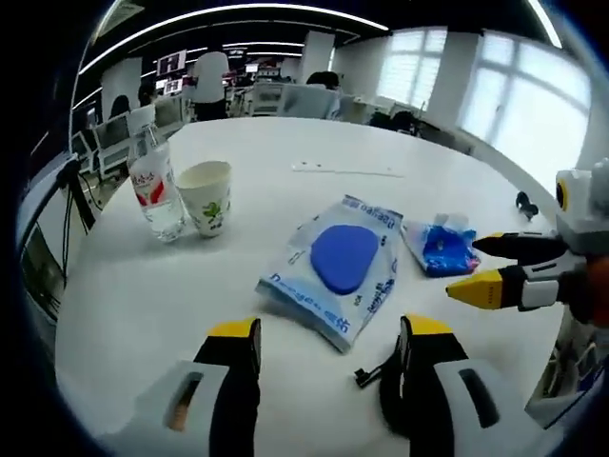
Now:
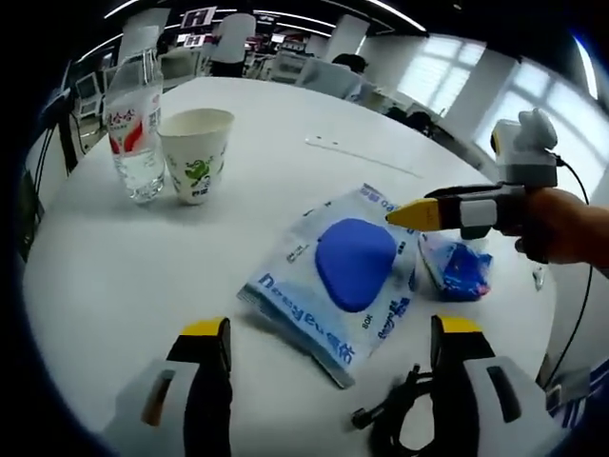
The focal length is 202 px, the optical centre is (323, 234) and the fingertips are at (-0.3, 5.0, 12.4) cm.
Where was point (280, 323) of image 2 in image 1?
[288, 306]
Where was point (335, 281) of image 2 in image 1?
[328, 274]
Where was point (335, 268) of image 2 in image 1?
[327, 264]
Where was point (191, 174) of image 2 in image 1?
[208, 214]
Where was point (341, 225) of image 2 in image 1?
[328, 231]
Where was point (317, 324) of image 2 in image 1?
[315, 303]
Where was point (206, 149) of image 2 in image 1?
[215, 194]
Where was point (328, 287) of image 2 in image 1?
[323, 278]
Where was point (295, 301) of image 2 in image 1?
[297, 290]
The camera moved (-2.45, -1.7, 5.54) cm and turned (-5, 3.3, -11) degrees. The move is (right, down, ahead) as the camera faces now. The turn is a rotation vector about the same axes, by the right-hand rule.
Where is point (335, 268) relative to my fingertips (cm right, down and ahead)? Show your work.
Same point in image 1: (327, 264)
Lens distortion: small
Without the rotation = (327, 264) rotated by (5, -3.3, 11) degrees = (311, 245)
Parallax in x = 311 - 335 = -24 px
Pixels from centre = 311 - 323 = -12 px
Depth = (focal length * move right - pixels from centre * move ahead) / parallax = (202 * (-2.45) - (-12) * 5.54) / (-24) = (-494.9 - (-66.48)) / (-24) = -428.42 / (-24) = 17.9 cm
Right of the camera = (x - centre x) * depth / focal length = (335 - 323) * 17.9 / 202 = 1.1 cm
Down from the camera = (y - centre y) * depth / focal length = (268 - 234) * 17.9 / 202 = 3.0 cm
Offset = (right, down, depth) - fingertips = (1.1, 3.0, 17.9) - (-0.3, 5.0, 12.4) = (1.4, -2.0, 5.5) cm
Would closing now pinch that exact spot? no
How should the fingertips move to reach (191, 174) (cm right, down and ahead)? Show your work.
Same point in image 1: (208, 214)
Lens distortion: too large to triangulate
Estimated depth ≈ 14.2 cm
Right of the camera ≈ -11.4 cm
Down from the camera ≈ -5.2 cm
Offset = (right, down, depth) - fingertips = (-11.4, -5.2, 14.2) - (-0.3, 5.0, 12.4) = (-11.1, -10.2, 1.8) cm
Would closing now pinch that exact spot? no
